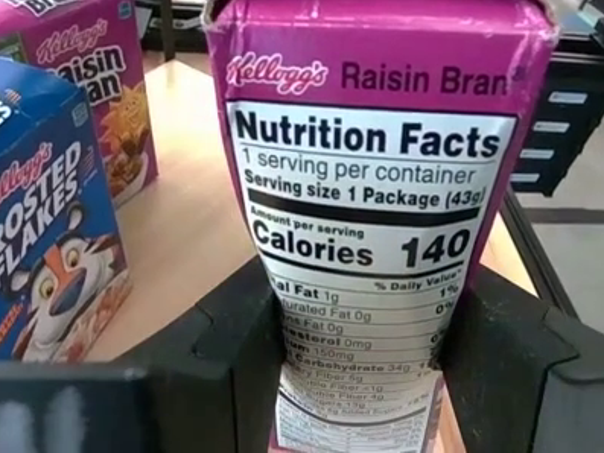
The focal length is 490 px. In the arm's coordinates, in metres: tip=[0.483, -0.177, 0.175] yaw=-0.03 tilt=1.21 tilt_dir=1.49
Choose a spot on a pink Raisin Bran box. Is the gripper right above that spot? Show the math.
Pink Raisin Bran box: at (368, 134)
Going straight down, the gripper lands at: (363, 269)
Error right in the image: about -0.009 m
Error up in the image: about -0.017 m (as if seen from straight overhead; perspective puts the point's pixel above the landing spot)
Image right, in the arm's axes = (cos(yaw), sin(yaw)) = (cos(-0.03), sin(-0.03)) = (1.000, -0.030)
Image up, in the arm's axes = (-sin(yaw), cos(yaw)) = (0.030, 1.000)
Move = error right * image right + error up * image up = -0.009 * (1.000, -0.030) + (-0.017) * (0.030, 1.000) = (-0.010, -0.017) m
Target = tip + move = (0.483, -0.177) + (-0.010, -0.017) = (0.473, -0.194) m
Length of the move = sqrt((-0.010)^2 + (-0.017)^2) = 0.01972 m
Lined up (within 0.02 m)? 0.01972 < 0.02, so yes
